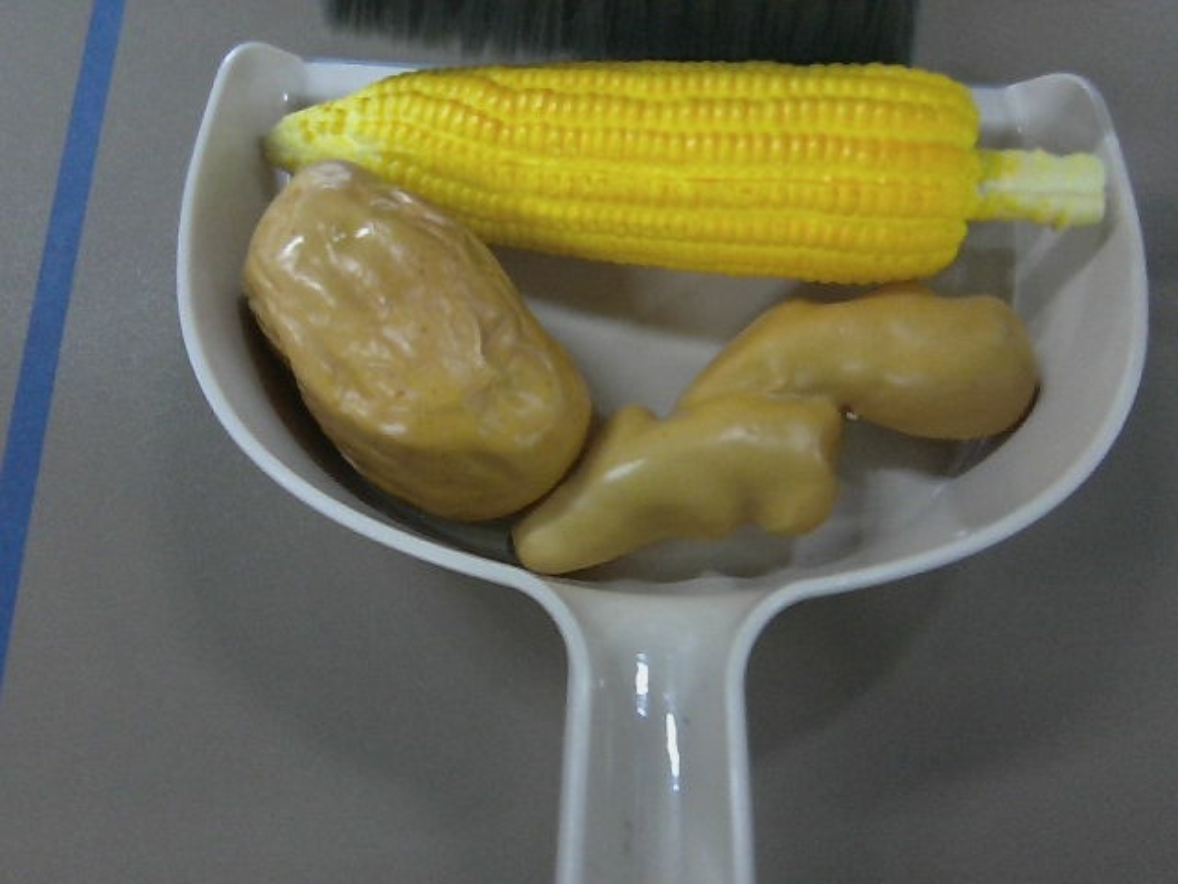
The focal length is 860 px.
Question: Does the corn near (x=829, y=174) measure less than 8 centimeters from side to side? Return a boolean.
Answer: True

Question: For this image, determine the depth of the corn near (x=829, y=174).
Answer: ~20.0 centimeters.

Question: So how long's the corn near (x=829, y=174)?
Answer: ~21.1 centimeters.

